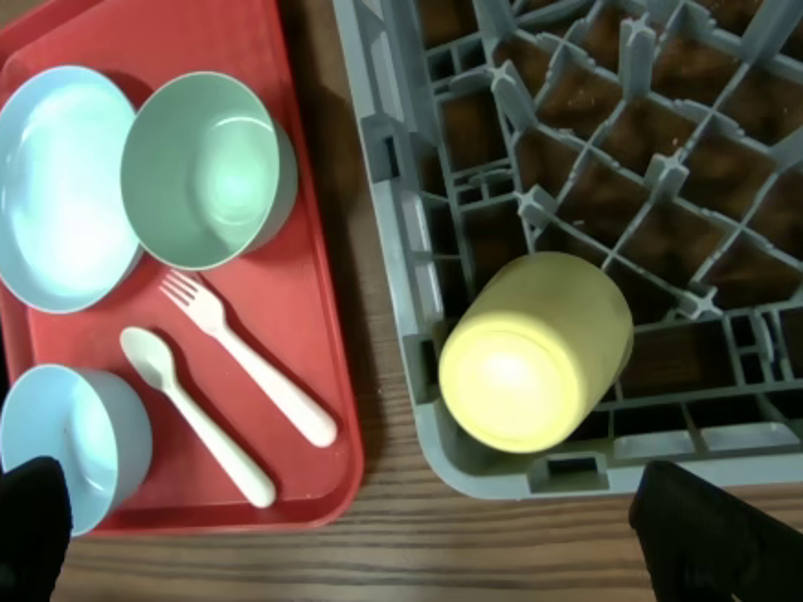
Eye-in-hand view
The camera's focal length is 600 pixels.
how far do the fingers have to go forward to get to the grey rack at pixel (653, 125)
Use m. 0.227 m
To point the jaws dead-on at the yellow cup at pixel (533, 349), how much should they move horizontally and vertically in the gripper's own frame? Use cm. right by 6.5 cm; down by 4.5 cm
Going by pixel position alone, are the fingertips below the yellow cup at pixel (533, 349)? yes
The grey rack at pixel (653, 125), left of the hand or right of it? right
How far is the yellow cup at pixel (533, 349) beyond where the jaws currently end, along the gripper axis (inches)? 4.5 in
